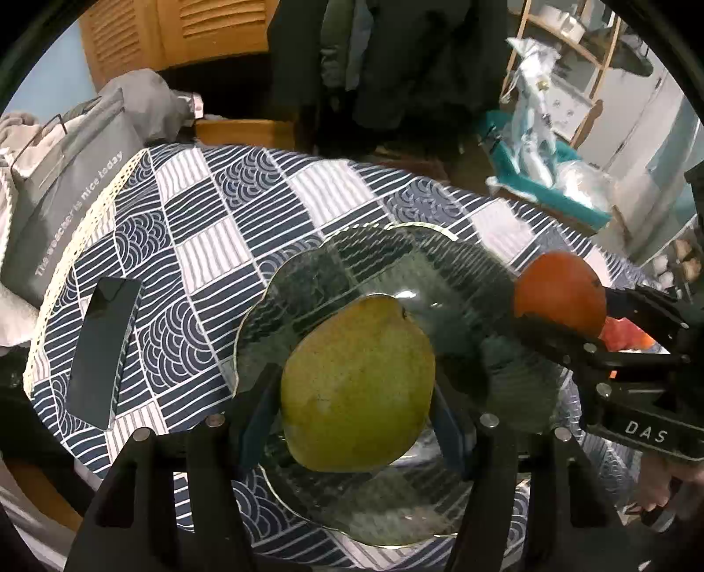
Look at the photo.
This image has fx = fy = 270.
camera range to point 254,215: 26.1 cm
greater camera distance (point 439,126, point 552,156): Point 439,126
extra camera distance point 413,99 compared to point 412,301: 20.9 cm
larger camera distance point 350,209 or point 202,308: Point 350,209
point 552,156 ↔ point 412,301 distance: 51.0 cm
